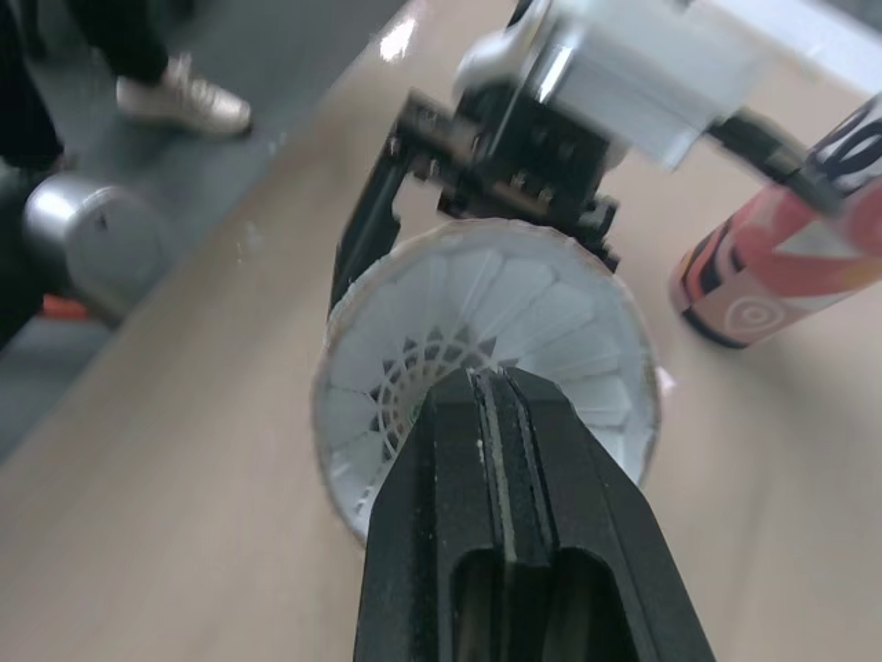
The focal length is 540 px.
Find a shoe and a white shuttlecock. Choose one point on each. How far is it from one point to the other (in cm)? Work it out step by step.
Shoe: pixel (188, 102), depth ≈ 103.2 cm
White shuttlecock: pixel (473, 293), depth ≈ 11.8 cm
Difference across the image ≈ 65.5 cm
Depth difference = 103.2 − 11.8 = 91.4 cm
Distance = √(difference across the image² + depth difference²) = √(65.5² + 91.4²) = 112.4 cm
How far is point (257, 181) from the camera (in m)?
0.254
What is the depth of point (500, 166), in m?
0.153
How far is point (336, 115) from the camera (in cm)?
28.1
